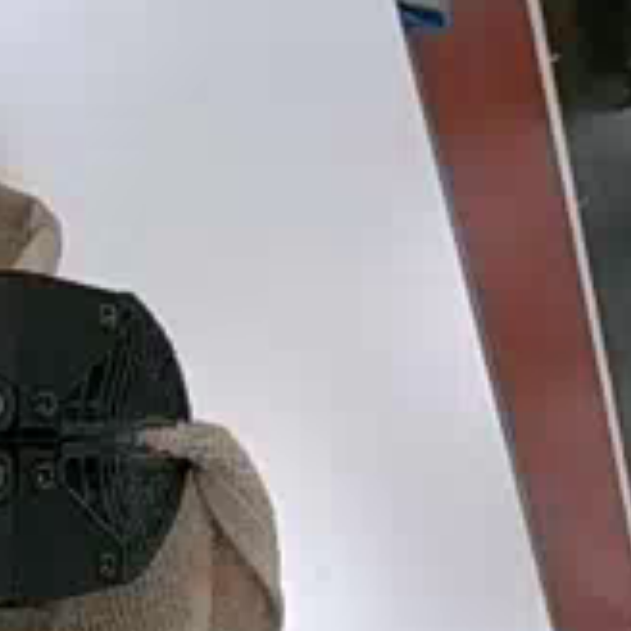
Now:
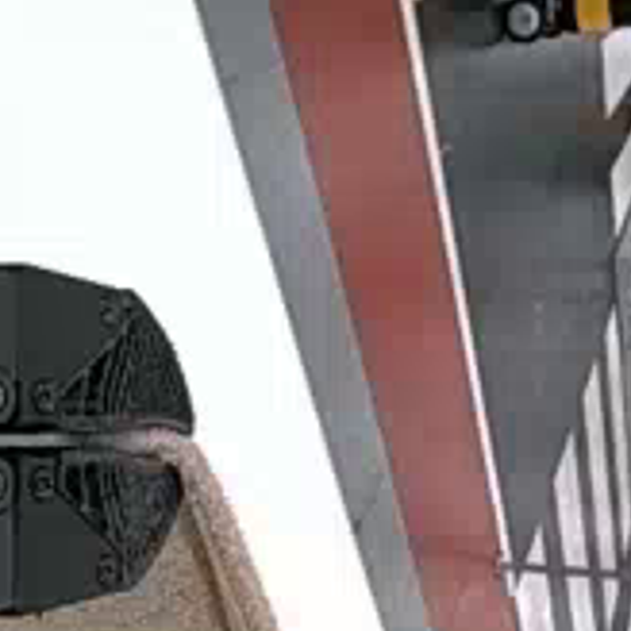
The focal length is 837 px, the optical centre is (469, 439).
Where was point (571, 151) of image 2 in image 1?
out of view
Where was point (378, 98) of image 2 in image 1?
[518, 152]
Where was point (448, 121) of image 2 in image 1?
[584, 177]
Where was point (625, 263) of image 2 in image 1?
out of view
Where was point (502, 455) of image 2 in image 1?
out of view
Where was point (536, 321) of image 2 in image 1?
out of view
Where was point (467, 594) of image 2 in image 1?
out of view
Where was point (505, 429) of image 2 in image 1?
out of view
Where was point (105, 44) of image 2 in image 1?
out of view
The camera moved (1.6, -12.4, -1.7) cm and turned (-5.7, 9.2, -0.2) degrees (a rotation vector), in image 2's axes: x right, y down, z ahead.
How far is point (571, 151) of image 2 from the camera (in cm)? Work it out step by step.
In image 1: out of view, so can't triangulate
Depth by eye ≈ 523.8 cm
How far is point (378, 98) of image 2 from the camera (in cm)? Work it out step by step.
In image 1: (518, 152)
Lens distortion: small
With the camera's turn undone = (518, 152) rotated by (5.7, -9.2, 0.2) degrees = (384, 54)
Shift in y = 54 - 98 = -44 px
Pixels from centre = 54 - 439 = -385 px
Depth = (focal length * move down - pixels from centre * move ahead) / shift = (837 * (-12.4) - (-385) * (-1.7)) / (-44) = (-10378.8 - 654.5) / (-44) = -11033.3 / (-44) = 250.8 cm
